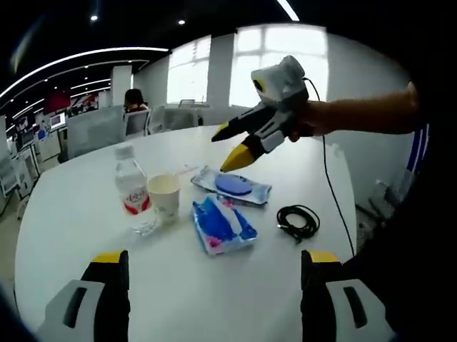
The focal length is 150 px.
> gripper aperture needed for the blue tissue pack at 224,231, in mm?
97 millimeters
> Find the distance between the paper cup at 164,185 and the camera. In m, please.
0.293 meters
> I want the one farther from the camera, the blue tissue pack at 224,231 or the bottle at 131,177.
The blue tissue pack
